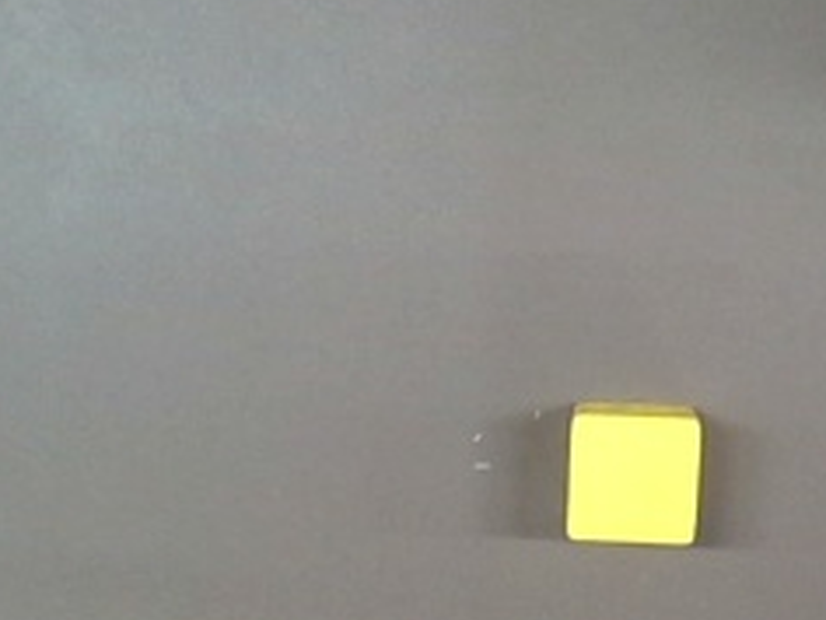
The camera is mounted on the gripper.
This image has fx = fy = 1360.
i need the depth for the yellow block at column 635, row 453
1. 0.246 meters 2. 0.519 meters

2.

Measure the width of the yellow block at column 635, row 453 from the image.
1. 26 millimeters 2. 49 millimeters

2.

